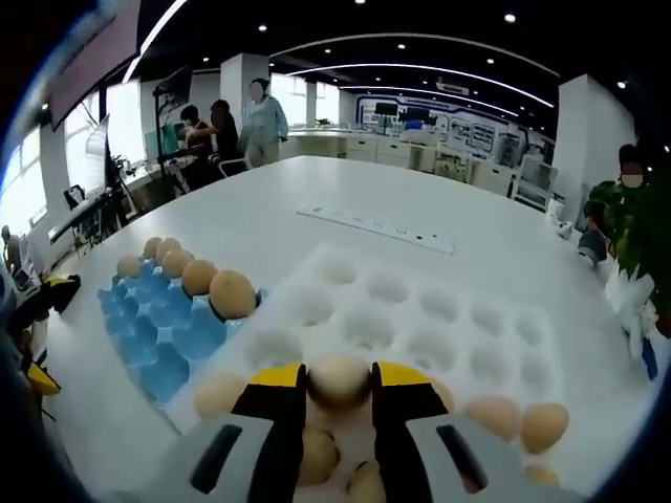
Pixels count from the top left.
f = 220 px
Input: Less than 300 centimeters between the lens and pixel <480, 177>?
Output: yes
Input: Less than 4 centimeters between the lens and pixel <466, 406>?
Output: no
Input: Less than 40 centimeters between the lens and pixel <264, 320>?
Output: yes
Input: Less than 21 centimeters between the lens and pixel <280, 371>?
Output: yes
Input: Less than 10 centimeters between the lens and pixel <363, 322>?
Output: no
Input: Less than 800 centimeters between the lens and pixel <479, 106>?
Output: yes
